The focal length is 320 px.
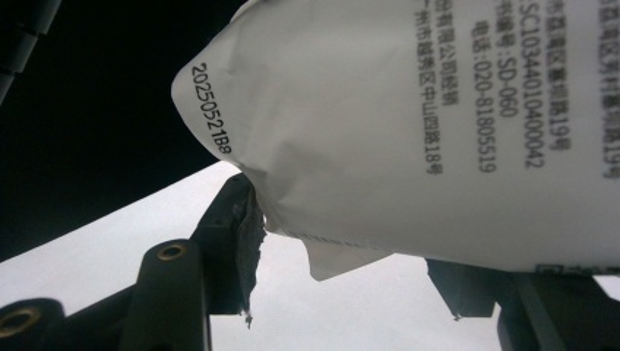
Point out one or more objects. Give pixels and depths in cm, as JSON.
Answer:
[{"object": "white printed packet", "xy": [408, 132], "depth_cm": 5.6}]

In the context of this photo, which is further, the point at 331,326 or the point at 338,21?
the point at 331,326

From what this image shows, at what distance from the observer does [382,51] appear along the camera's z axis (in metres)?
0.056

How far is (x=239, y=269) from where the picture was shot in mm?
72

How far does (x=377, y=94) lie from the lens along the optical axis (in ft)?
0.188

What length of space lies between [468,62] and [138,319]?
2.63 inches

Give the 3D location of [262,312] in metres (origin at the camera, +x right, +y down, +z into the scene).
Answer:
(-0.030, 0.089, 0.206)

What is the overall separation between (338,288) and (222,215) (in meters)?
0.161

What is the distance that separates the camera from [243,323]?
19.9 centimetres

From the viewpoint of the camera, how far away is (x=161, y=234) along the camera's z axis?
30.5 centimetres

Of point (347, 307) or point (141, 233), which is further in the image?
point (141, 233)

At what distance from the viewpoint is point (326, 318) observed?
0.196 meters

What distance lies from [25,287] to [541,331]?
1.134ft

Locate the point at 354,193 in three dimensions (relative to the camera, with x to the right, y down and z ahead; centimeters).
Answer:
(0.9, 0.4, 6.5)

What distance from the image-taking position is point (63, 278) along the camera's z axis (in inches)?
10.32

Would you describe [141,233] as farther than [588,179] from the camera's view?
Yes

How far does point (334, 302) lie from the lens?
0.206 meters

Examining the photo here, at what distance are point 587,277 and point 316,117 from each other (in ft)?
0.187
